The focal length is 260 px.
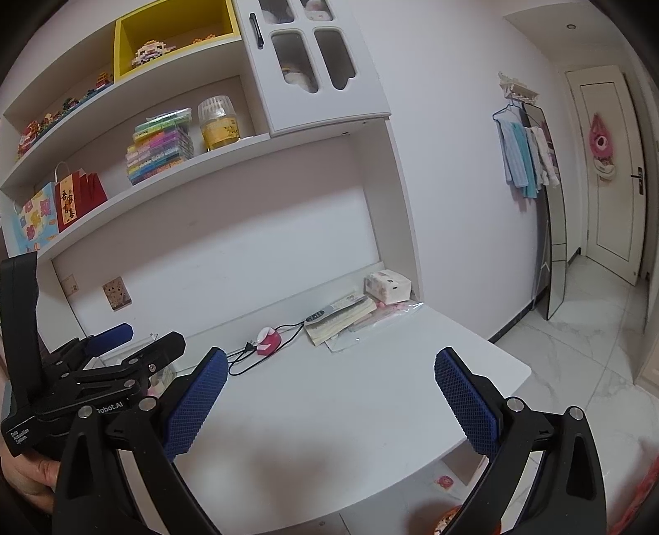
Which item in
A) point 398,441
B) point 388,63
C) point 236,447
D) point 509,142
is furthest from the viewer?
point 509,142

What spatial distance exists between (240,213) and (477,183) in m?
0.98

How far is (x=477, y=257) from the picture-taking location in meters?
1.06

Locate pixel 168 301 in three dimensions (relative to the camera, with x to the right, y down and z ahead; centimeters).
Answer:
(-48.1, 9.6, 65.3)

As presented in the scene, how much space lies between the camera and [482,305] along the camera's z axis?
45.94 inches

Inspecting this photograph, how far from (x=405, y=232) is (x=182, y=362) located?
0.79 meters

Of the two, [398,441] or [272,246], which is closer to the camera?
[398,441]

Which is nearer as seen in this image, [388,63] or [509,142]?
[388,63]

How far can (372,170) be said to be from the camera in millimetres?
688

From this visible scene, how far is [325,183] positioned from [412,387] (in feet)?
1.95

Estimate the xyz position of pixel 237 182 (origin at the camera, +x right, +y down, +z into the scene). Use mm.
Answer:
(-253, -239, 652)

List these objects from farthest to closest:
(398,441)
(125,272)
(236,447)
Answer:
(125,272), (236,447), (398,441)

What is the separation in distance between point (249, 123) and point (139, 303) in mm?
622

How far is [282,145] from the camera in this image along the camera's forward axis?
0.59 metres

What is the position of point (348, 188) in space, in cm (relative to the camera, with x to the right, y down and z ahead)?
(6.0, -24.5, 76.8)

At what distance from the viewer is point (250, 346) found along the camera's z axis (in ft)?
2.36

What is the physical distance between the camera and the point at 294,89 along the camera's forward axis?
17.24 inches

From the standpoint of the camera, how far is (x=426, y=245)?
3.067 feet

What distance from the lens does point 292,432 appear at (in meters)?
0.42

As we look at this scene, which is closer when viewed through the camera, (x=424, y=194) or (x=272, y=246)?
(x=272, y=246)

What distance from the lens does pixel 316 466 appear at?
1.102 feet

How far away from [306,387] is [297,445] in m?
0.16

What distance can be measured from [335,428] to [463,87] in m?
1.34
